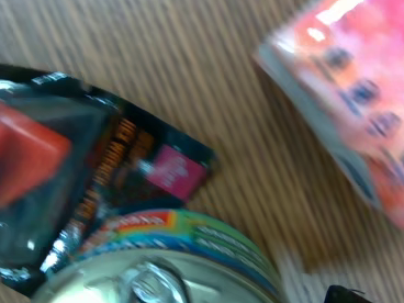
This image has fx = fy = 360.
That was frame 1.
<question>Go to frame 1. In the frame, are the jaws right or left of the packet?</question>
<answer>Right</answer>
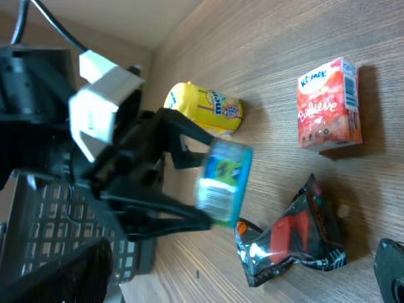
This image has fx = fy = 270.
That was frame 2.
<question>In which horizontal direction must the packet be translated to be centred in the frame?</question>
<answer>Left</answer>
